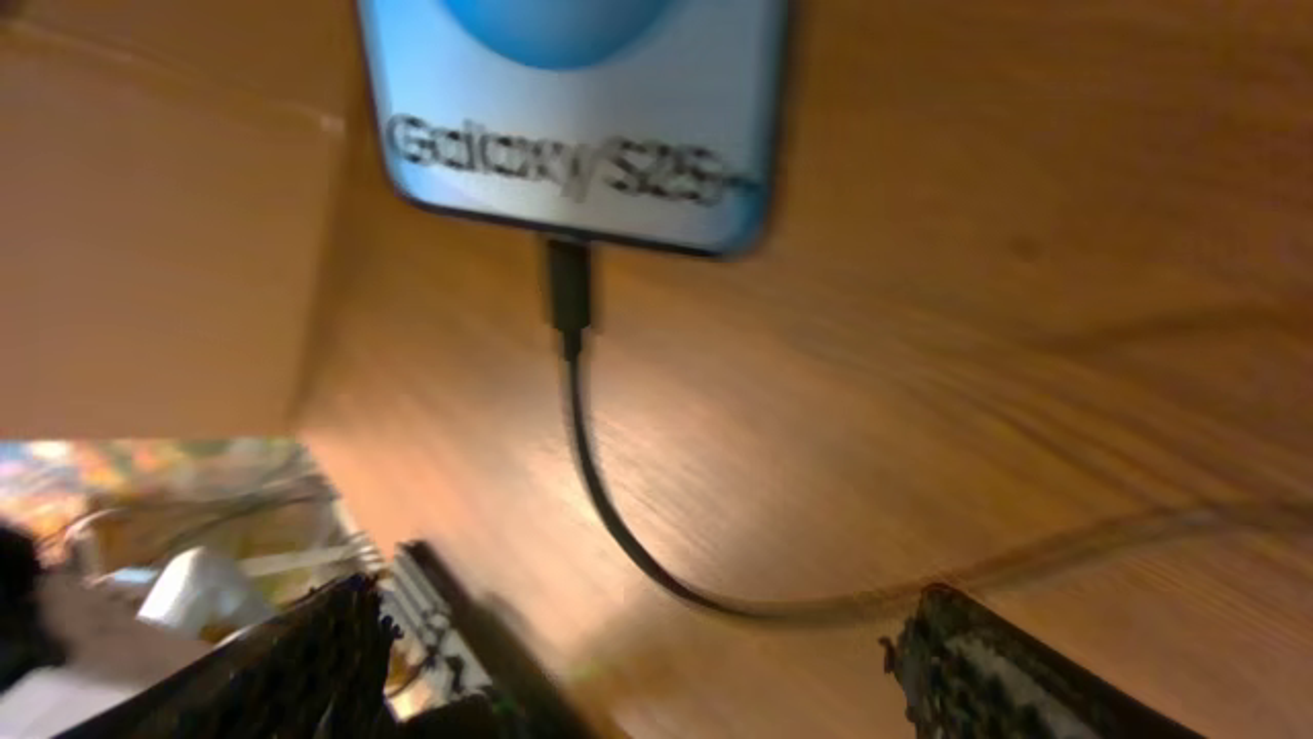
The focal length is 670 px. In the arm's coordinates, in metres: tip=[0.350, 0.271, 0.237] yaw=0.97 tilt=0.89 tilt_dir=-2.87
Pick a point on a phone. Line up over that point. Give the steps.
Phone: pixel (577, 111)
Spot straight below the gripper: (1063, 496)
Gap right in the image: about -0.010 m
Gap up in the image: about 0.076 m
Image right, in the arm's axes = (cos(yaw), sin(yaw)) = (cos(0.97), sin(0.97)) = (0.565, 0.825)
Image up, in the arm's axes = (-sin(yaw), cos(yaw)) = (-0.825, 0.565)
Move = gap right * image right + gap up * image up = -0.010 * (0.565, 0.825) + 0.076 * (-0.825, 0.565) = (-0.068, 0.035) m
Goal = tip + move = (0.350, 0.271) + (-0.068, 0.035) = (0.282, 0.306) m
Distance to move = sqrt((-0.068)^2 + 0.035^2) = 0.076 m
Already lined up (within 0.02 m)? 0.076 >= 0.02, so no
